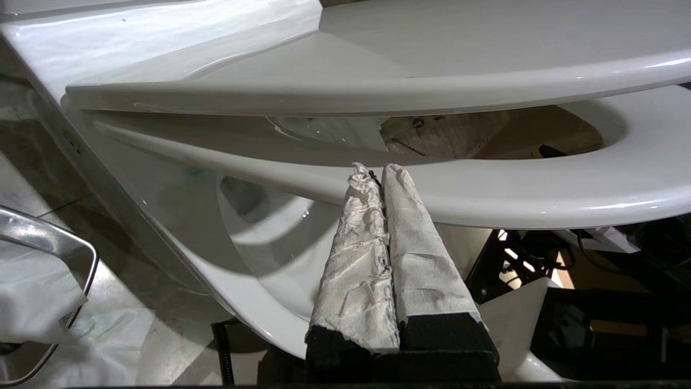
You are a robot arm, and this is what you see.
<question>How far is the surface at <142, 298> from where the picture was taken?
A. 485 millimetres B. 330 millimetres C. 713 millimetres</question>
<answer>C</answer>
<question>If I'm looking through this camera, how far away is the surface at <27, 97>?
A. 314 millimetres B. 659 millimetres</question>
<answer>B</answer>
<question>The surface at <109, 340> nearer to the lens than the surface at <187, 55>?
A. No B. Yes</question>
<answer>A</answer>
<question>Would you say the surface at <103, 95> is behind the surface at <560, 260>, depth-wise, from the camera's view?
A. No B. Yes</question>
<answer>A</answer>
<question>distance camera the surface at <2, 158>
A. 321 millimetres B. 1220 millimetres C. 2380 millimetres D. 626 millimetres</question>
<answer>D</answer>
